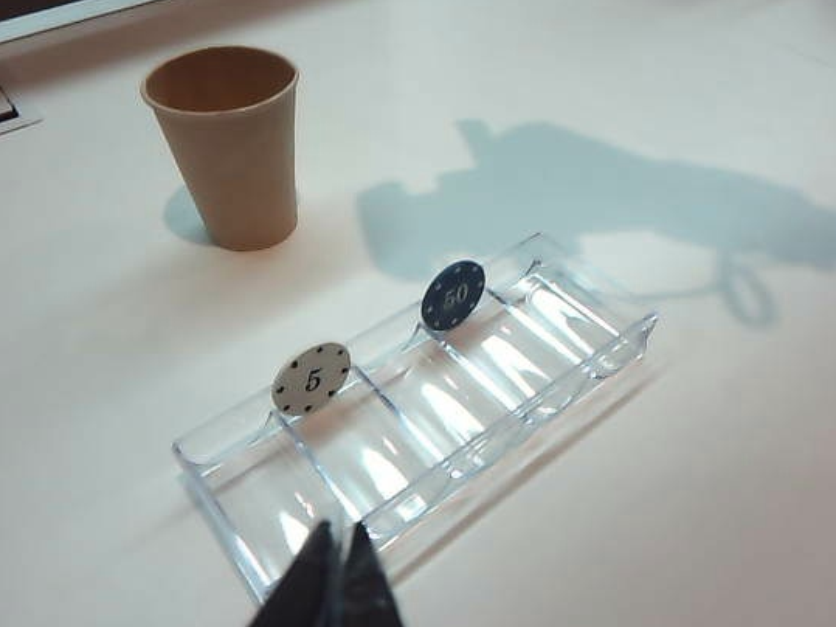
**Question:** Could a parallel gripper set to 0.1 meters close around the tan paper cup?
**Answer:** Yes

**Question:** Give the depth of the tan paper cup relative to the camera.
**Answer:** 0.339 meters

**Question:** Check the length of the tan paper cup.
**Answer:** 0.108 meters

